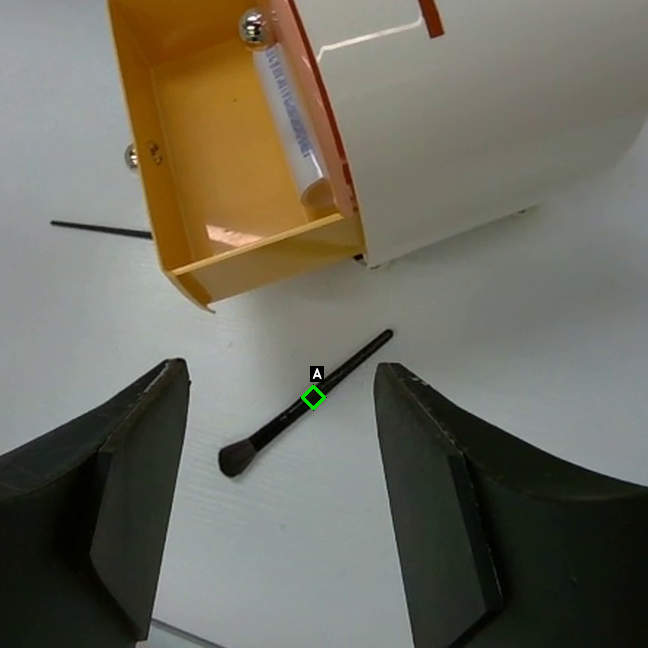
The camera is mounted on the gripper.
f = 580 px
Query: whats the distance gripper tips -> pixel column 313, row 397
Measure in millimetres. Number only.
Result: 312
